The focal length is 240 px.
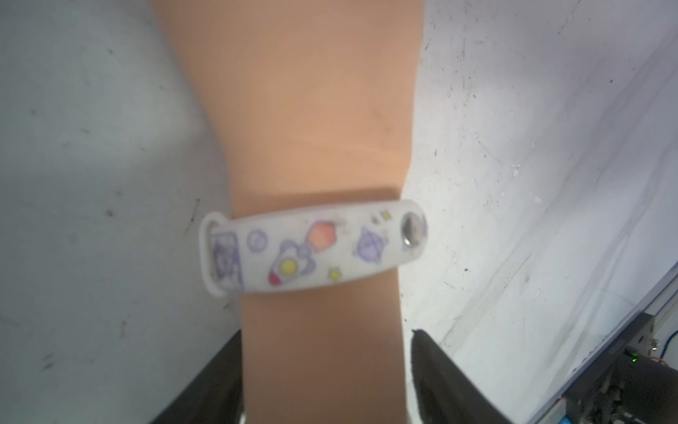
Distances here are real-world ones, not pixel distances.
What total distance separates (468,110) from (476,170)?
0.109ft

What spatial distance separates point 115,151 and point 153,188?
14 mm

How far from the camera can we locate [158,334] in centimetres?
8.5

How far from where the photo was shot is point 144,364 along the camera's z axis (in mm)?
84

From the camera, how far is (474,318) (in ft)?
0.529

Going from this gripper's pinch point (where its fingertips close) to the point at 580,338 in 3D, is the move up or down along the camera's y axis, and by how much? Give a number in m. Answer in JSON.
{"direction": "down", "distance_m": 0.073}

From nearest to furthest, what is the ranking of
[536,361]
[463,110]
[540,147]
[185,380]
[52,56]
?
[52,56] → [185,380] → [463,110] → [540,147] → [536,361]

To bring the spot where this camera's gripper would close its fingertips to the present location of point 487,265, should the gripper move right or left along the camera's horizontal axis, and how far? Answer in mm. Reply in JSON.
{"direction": "right", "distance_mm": 103}

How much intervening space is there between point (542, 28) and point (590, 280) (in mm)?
227

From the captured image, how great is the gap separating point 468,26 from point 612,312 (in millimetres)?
347

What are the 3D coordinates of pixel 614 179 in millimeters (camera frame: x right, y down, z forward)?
(275, -27, 232)

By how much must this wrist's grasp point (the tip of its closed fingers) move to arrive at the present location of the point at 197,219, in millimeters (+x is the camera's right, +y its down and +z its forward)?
(-49, -47, -10)

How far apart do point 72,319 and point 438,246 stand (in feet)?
0.511

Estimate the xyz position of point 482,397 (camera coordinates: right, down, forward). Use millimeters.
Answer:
(40, 47, 63)

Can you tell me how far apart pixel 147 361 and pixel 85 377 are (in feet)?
0.054

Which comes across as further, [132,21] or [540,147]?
[540,147]

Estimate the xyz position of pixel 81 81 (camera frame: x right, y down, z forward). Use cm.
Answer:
(-7.2, -3.4, 6.8)

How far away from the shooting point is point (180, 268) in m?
0.085

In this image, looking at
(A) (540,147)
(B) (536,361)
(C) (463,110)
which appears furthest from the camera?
(B) (536,361)

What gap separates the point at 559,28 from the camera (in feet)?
0.536

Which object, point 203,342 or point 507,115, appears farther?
point 507,115

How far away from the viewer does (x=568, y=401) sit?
0.242 meters

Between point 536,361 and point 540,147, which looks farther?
point 536,361

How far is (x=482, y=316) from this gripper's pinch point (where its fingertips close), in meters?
0.125

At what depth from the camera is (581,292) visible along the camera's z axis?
0.229 metres

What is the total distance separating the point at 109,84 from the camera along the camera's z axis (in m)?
0.070

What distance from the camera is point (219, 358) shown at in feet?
0.253
